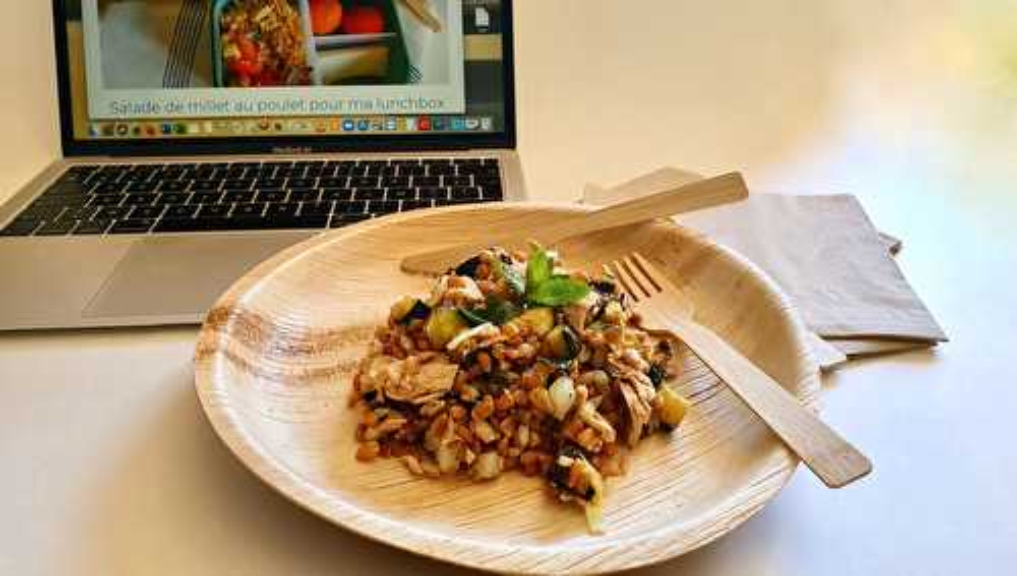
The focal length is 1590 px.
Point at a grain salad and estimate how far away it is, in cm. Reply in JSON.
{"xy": [515, 377], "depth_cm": 65.7}
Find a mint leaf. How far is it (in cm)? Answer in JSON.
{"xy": [558, 292], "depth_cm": 67.4}
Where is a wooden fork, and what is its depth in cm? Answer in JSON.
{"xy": [741, 375], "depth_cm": 66.9}
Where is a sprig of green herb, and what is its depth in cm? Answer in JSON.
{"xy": [550, 281], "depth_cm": 67.9}
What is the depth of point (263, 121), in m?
1.004
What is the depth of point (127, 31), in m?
1.003
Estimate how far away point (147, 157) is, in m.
1.003
